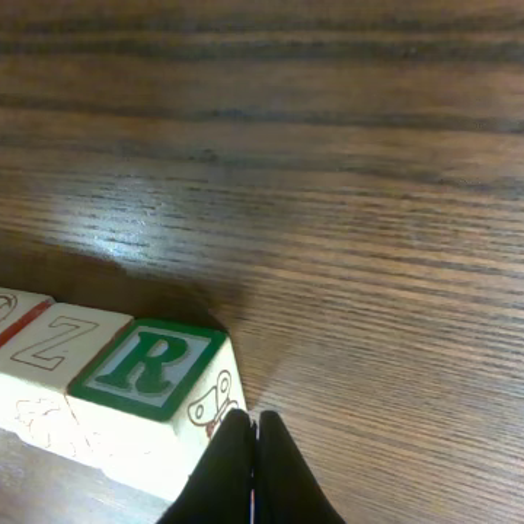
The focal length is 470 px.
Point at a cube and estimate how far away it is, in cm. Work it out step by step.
Position in the image: (32, 368)
Edges: (32, 443), (65, 305)
Span in pixels = sqrt((65 - 32)^2 + (443 - 305)^2) = 142 px
Physical span: about 3.9 cm
Depth = focal length * physical span / span in pixels = 470 * 3.9 / 142 = 12.9 cm
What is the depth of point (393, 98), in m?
0.074
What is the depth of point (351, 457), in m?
0.124
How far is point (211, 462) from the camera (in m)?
0.070
